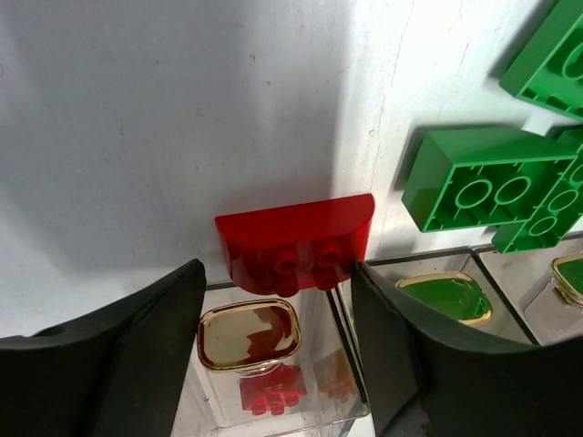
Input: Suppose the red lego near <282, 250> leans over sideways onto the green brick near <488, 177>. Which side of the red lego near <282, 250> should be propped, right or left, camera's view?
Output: right
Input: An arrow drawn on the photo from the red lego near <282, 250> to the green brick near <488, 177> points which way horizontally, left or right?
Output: right
